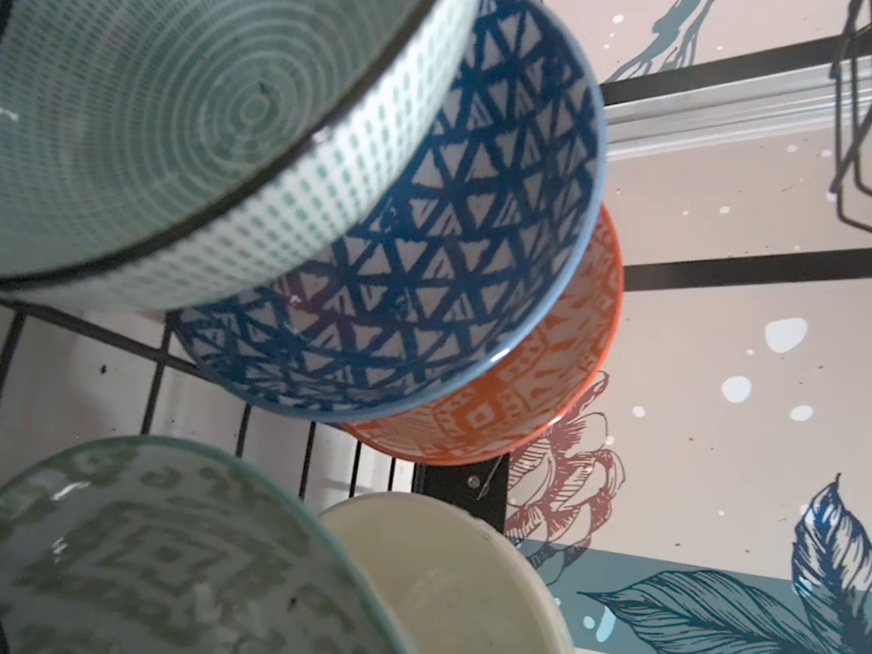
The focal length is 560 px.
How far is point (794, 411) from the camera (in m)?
0.482
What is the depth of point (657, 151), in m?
0.603
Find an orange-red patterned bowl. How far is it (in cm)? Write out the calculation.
Position in the image: (533, 395)
Opposite edges: (401, 460), (623, 276)
Apparent size = √((623 - 401)² + (460 - 276)²) = 288 px
True size ≈ 9.0 cm
Distance from the camera = focal length · true size / apparent size = 560 · 9.0 / 288 = 17.5 cm
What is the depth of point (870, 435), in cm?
45.4
